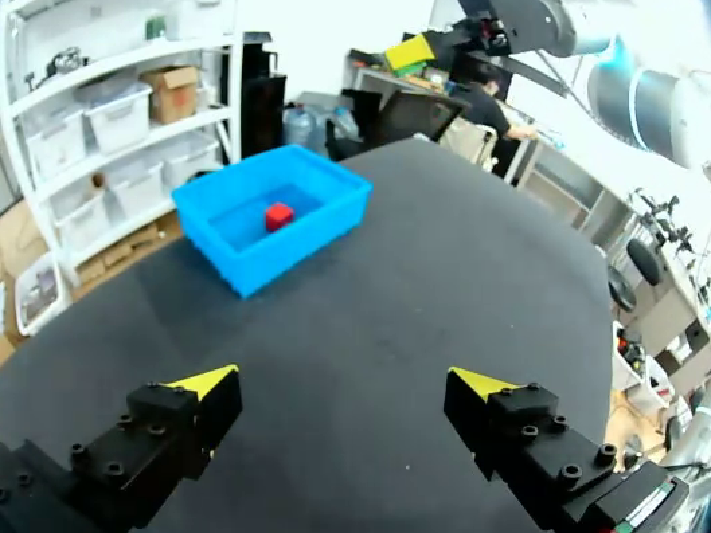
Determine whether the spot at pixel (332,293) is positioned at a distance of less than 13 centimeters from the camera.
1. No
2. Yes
1
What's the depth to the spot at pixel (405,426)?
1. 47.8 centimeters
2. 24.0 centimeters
2
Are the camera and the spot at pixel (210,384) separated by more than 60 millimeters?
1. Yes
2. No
1
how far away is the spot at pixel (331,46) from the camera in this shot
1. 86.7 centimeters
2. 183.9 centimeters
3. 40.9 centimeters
2
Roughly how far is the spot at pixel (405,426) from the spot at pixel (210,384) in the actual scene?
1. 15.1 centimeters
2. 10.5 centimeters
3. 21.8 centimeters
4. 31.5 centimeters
3
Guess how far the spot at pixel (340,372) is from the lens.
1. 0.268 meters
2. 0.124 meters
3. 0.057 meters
1
